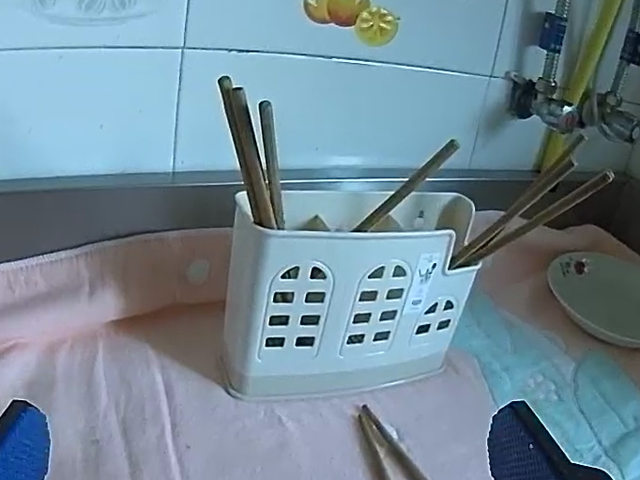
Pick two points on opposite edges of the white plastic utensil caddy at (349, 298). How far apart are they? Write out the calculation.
True size: about 15.2 cm
Edge pixels: (349, 192), (349, 390)
Apparent size = 390 - 192 = 198 px
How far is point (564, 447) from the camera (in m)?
0.400
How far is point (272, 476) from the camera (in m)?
0.355
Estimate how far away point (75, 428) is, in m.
0.363
